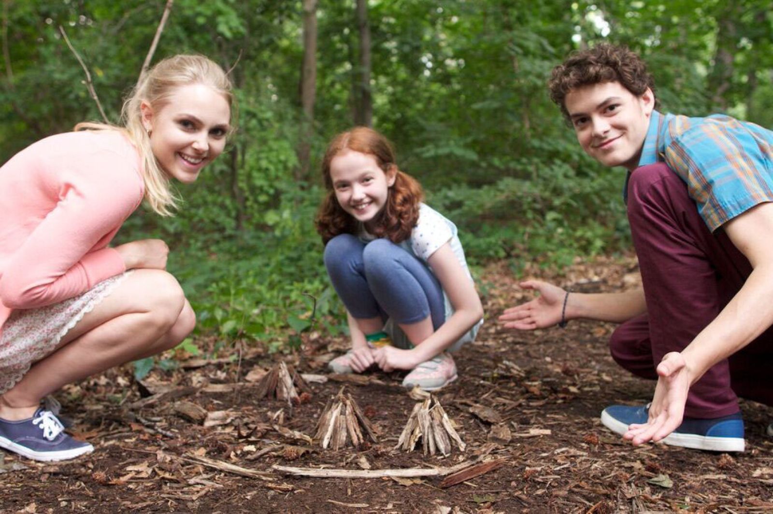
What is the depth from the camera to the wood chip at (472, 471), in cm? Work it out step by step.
Edges: (439, 484), (504, 460)
Real span across the line of sight ≈ 20.7 cm
Apparent span = √((504 − 439)² + (484 − 460)²) = 69 px
Focal length ≈ 630 px
Distance from the camera = focal length × real span ÷ apparent span = 630 × 20.7 ÷ 69 = 189.0 cm
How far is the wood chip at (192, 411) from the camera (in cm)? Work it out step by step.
Edges: (174, 403), (205, 419)
Real span across the line of sight ≈ 13.5 cm
Apparent span = √((205 − 174)² + (419 − 403)²) = 35 px
Distance from the camera = focal length × real span ÷ apparent span = 630 × 13.5 ÷ 35 = 243.0 cm
